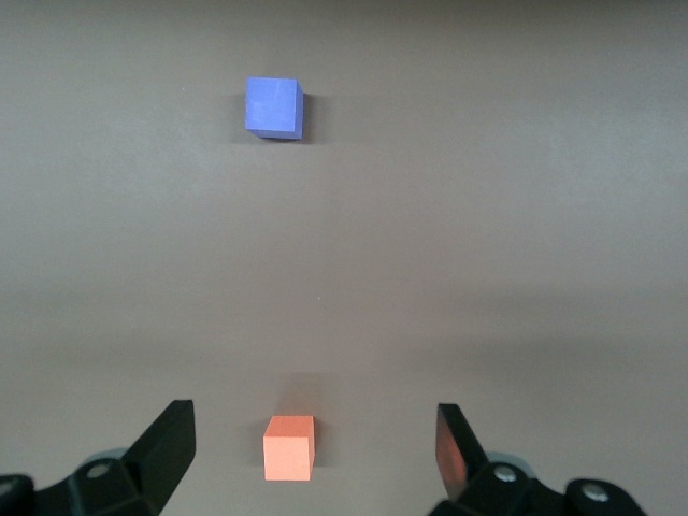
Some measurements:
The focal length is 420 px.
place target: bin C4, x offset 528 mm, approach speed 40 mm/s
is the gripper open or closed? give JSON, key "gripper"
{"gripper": "open"}
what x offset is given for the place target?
528 mm
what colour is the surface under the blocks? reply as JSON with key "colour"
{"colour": "grey"}
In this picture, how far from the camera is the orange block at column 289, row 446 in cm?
54.5 cm.
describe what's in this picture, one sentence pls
Two small cubes, one blue and one orange, sit on a plain grey surface, with a black gripper finger at each lower corner.
